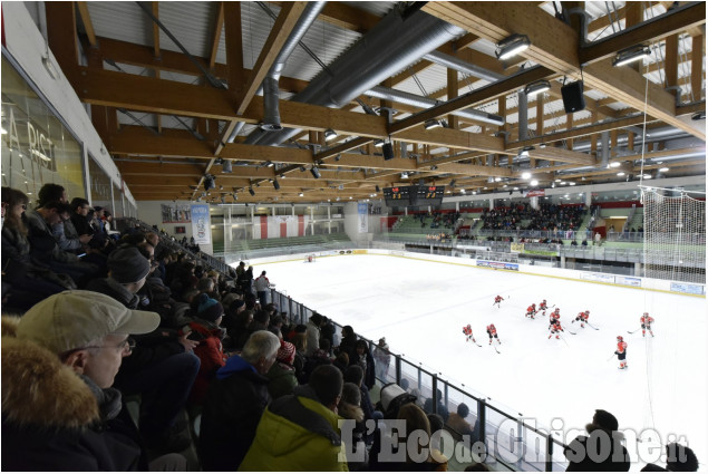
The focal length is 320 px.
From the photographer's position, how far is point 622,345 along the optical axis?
7.60 m

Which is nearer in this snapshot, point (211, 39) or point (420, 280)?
point (211, 39)

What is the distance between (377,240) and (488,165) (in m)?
21.4

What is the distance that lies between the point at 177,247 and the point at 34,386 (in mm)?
11577

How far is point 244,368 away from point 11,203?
1575 millimetres

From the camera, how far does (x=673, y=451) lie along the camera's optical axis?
108 inches

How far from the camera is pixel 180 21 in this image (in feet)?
14.1

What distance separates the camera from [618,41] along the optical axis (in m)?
3.24

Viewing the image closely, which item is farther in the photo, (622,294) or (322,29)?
(622,294)

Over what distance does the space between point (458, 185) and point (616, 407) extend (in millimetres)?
15765

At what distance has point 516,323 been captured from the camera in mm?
11211

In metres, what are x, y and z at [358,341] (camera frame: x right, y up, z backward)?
(0.06, -1.48, -4.53)

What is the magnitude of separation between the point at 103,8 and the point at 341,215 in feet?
115

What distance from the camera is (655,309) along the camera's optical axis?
493 inches

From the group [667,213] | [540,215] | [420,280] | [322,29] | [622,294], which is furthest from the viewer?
[540,215]

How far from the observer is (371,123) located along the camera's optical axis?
19.4 feet

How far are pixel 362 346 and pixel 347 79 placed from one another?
354 centimetres

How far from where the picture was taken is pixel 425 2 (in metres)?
2.37

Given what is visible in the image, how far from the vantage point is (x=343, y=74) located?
13.6ft

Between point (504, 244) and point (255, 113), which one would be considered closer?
point (255, 113)

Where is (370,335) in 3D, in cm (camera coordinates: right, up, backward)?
(55, -323, -1059)

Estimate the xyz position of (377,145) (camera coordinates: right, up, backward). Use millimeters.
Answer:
(517, 2020, -7105)

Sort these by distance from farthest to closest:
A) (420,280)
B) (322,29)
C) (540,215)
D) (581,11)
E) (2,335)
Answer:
(540,215) → (420,280) → (322,29) → (581,11) → (2,335)
